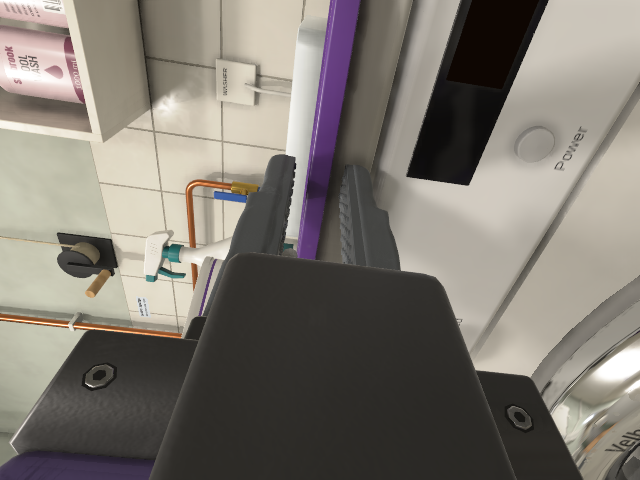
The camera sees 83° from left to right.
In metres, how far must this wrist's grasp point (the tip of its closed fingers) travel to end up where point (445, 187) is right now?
0.064

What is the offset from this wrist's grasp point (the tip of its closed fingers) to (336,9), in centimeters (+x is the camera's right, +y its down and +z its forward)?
(0.6, -4.7, -4.6)

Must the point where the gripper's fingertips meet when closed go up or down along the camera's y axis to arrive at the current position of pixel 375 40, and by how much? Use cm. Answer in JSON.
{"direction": "up", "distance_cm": 5.0}

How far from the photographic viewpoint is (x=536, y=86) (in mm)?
150

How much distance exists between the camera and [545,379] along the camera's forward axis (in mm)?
289

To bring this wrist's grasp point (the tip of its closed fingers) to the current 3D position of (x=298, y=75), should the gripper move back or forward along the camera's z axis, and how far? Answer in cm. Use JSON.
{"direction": "forward", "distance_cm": 12.7}

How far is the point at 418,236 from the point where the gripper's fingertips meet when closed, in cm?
6.7

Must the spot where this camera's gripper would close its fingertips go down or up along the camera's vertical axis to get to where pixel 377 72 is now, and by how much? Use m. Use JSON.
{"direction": "up", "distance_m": 0.040}

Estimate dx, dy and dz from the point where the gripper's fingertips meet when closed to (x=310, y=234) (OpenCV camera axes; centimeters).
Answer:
(-0.4, 2.6, 0.3)

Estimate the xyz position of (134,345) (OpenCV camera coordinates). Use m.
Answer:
(-0.031, 0.018, 0.061)

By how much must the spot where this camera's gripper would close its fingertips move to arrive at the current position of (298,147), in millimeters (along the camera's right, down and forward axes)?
(-19, -55, 162)

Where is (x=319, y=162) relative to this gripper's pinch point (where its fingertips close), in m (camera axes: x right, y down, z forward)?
(0.001, -0.003, -0.017)

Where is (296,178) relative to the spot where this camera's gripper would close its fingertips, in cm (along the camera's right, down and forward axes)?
(-2.2, -3.0, 18.0)

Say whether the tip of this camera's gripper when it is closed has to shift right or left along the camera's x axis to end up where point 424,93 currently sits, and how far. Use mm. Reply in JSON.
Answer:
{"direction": "right", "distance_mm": 45}

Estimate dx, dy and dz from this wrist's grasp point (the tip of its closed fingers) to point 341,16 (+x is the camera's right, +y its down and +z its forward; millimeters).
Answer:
(8, -45, -45)

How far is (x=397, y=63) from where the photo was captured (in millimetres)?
163

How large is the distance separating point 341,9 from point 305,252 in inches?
3.95

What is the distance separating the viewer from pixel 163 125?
79.4 cm
